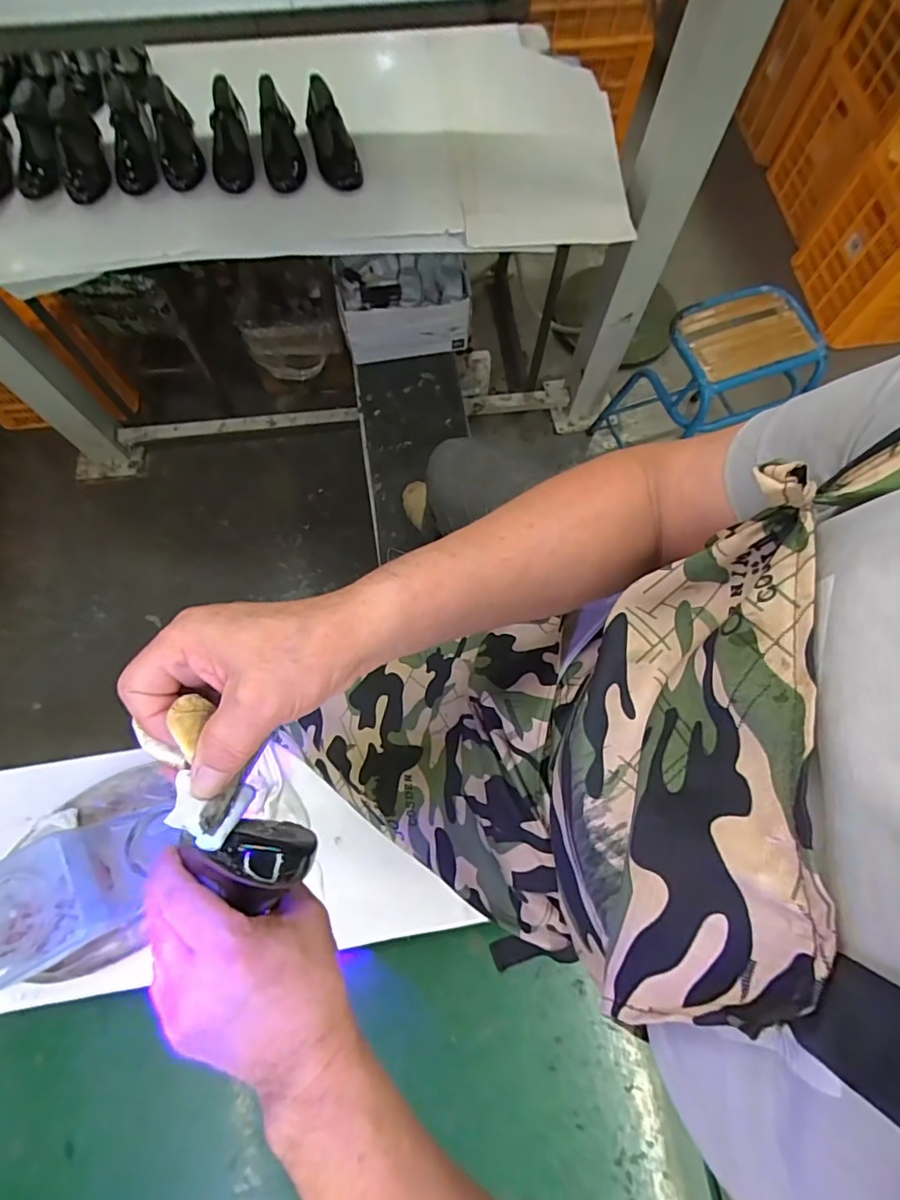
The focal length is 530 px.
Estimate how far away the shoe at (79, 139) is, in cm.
97.9
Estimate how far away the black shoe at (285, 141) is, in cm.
96.0
